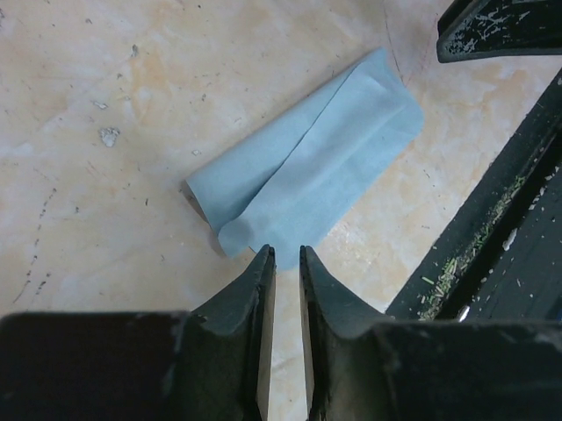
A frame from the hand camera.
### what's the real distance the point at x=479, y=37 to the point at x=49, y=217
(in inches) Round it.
8

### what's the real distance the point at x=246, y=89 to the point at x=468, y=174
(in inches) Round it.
6

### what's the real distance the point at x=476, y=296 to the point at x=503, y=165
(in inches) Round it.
4

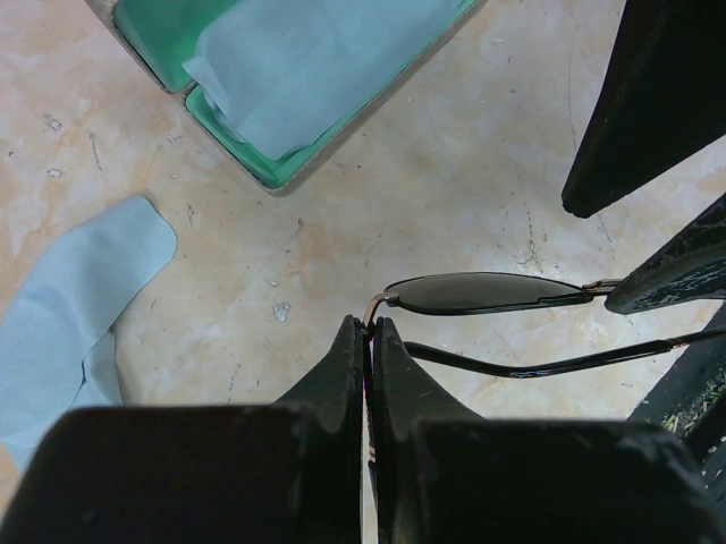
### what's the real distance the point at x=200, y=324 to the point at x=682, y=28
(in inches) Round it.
8

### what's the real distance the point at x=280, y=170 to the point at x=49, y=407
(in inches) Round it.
6

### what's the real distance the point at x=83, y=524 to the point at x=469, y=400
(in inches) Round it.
8

